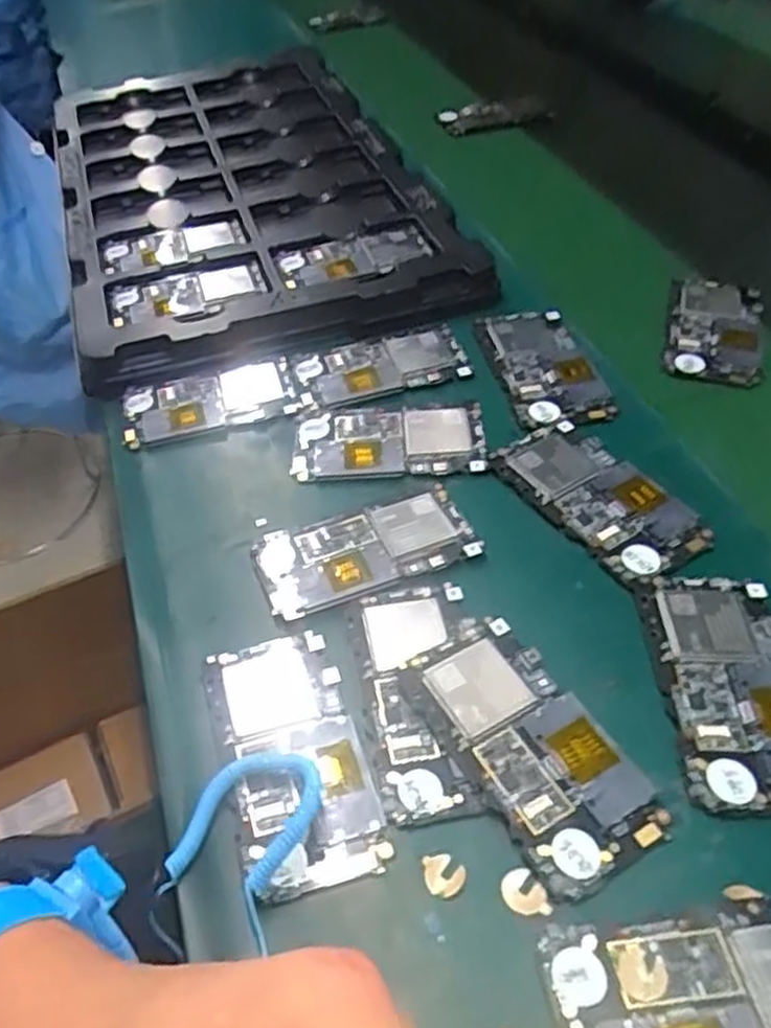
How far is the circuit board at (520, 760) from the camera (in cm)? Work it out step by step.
Endpoints: (458, 635), (627, 867)
Physical span ≈ 13.4 cm
Apparent span = √((627 - 458)² + (867 - 635)²) = 287 px
Focal length ≈ 810 px
Distance = focal length × physical span / apparent span = 810 × 13.4 / 287 = 37.8 cm
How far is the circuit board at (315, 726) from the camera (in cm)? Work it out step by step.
Endpoints: (260, 643), (327, 889)
Physical span ≈ 12.3 cm
Apparent span = √((327 - 260)² + (889 - 643)²) = 255 px
Distance = focal length × physical span / apparent span = 810 × 12.3 / 255 = 39.1 cm
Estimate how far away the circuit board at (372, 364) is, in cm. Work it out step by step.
Endpoints: (294, 388), (463, 350)
Physical span ≈ 12.8 cm
Apparent span = √((463 - 294)² + (388 - 350)²) = 173 px
Distance = focal length × physical span / apparent span = 810 × 12.8 / 173 = 59.9 cm
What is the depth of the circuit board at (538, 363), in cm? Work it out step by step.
Endpoints: (519, 313), (575, 427)
Physical span ≈ 9.1 cm
Apparent span = √((575 - 519)² + (427 - 313)²) = 127 px
Distance = focal length × physical span / apparent span = 810 × 9.1 / 127 = 58.0 cm
